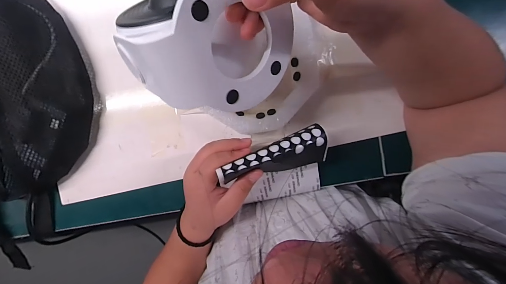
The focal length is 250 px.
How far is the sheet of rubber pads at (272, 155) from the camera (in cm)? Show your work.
Edge pixels: (216, 169), (327, 140)
Real span ≈ 11.7 cm
Apparent span = √((327 - 216)² + (169 - 140)²) = 115 px
Distance = focal length × real span / apparent span = 250 × 11.7 / 115 = 25.4 cm
